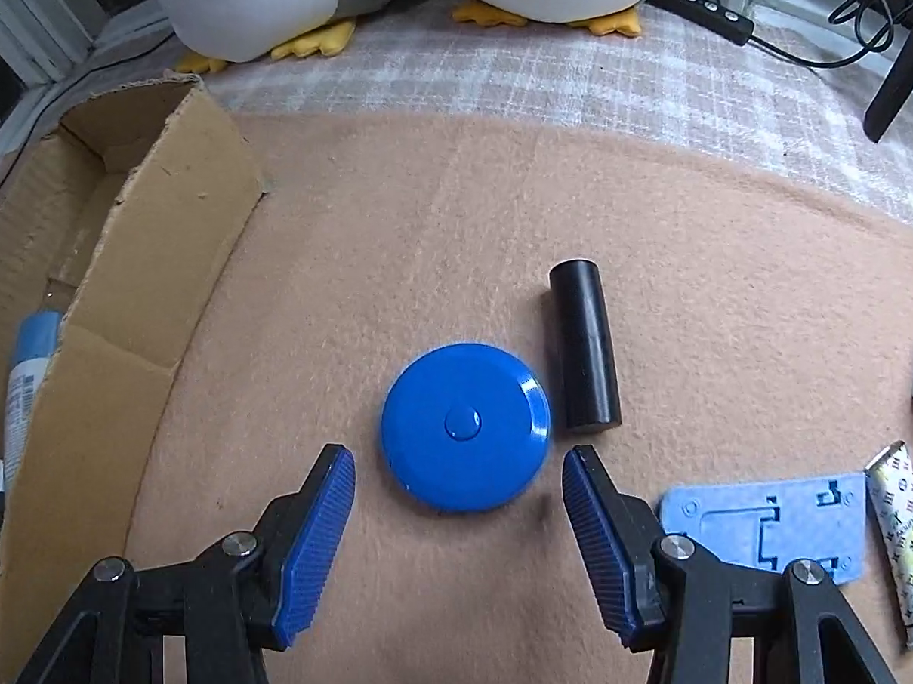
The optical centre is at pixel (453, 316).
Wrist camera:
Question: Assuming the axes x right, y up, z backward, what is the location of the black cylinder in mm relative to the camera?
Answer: [36, -7, -131]

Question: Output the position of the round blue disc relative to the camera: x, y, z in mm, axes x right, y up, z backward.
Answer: [2, -26, -129]

